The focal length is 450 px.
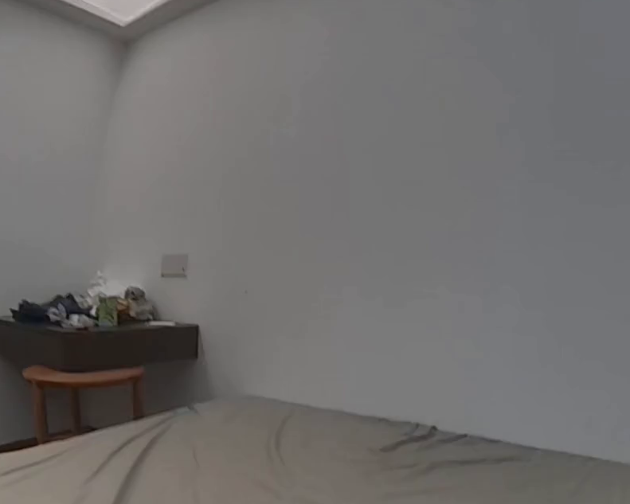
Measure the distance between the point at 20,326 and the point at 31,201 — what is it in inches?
33.38

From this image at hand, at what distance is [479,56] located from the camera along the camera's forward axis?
136.8 centimetres

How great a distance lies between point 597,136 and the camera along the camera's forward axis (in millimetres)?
1135

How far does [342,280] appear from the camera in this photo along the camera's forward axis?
1510 mm

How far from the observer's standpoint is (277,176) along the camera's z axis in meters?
1.722

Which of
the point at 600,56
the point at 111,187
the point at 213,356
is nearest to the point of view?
the point at 600,56

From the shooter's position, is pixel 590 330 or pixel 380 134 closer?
pixel 590 330

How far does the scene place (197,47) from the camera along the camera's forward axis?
2154 millimetres

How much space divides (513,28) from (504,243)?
74.7 centimetres

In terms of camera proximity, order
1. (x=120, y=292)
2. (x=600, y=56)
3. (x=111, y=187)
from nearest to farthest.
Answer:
(x=600, y=56) < (x=120, y=292) < (x=111, y=187)

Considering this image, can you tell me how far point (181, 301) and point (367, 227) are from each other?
918 mm

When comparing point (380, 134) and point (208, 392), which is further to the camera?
point (208, 392)

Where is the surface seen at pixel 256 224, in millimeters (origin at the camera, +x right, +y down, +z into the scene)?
(-226, -107, 1746)

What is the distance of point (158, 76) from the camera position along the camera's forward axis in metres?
2.299

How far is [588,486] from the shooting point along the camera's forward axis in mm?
798

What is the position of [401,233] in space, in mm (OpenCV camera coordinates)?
(268, -61, 1421)

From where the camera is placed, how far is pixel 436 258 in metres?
1.345

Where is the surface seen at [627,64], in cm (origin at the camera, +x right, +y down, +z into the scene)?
(89.3, -64.2, 110.9)

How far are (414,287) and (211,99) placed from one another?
51.13 inches

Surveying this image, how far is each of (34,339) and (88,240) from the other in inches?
39.75

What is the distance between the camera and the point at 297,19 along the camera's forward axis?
1816 millimetres

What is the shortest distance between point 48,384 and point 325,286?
96.8cm

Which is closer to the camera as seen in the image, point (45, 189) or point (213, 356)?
point (213, 356)
